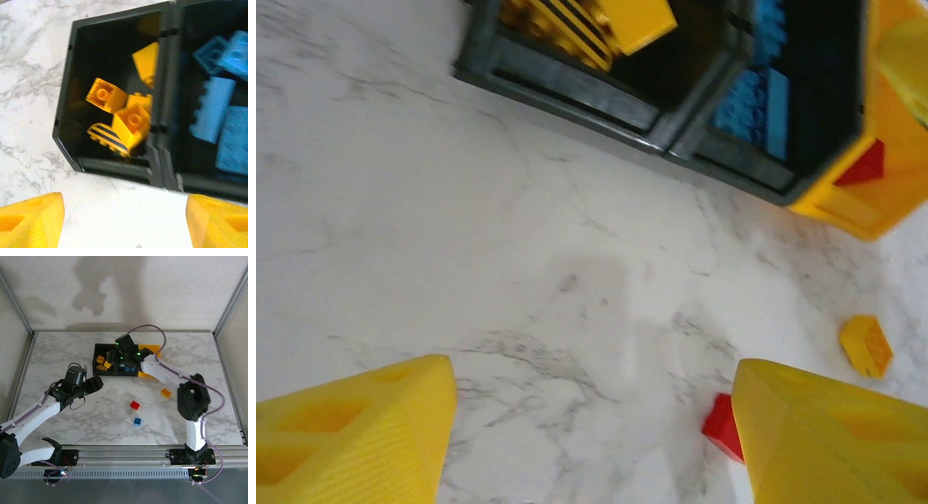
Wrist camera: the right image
Q: What's the planar correction from the current tool axis to the red lego at (720, 429)? Report lengths in cm. Digits only. Use signs: + is right and up.
A: (+8.3, -16.1)
Q: How long is a straight line from the fingertips to the yellow-orange bin at (886, 179)? Report lengths in cm. Digits only.
A: 37.0
Q: how far is the red lego at (720, 429) in front of gripper along the direction its pointing
Report lengths in cm. Digits only.
A: 10.8
